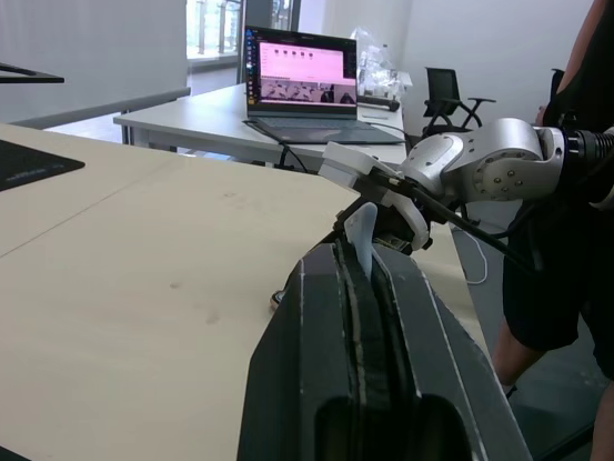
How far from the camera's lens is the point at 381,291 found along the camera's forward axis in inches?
2.87

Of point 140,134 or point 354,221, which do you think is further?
point 140,134

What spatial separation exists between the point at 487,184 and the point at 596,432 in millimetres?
835

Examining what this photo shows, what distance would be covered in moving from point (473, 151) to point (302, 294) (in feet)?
1.004

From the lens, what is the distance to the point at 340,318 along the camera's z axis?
2.55 inches

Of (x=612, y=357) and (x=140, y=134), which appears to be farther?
(x=140, y=134)

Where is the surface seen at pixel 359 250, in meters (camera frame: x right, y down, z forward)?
(0.010, 0.004, 0.082)

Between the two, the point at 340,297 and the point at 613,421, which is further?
the point at 613,421

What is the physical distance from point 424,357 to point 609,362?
0.925 meters

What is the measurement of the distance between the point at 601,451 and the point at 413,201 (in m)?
0.879

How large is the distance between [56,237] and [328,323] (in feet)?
1.328

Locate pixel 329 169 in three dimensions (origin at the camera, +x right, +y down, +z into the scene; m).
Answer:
(0.017, -0.047, 0.337)

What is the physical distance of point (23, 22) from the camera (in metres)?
0.957

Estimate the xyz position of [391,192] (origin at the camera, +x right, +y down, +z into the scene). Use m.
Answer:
(0.063, -0.028, 0.325)

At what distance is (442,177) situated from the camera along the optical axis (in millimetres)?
342

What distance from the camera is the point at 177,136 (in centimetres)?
104.8

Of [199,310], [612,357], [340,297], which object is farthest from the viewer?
[612,357]

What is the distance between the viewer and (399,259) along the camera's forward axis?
0.080m

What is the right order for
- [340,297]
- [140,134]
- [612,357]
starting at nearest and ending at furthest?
[340,297] → [612,357] → [140,134]

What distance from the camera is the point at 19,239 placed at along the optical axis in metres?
0.387

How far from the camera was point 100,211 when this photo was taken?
1.502 feet

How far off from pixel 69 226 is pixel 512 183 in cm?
39.7

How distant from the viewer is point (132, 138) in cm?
113.7
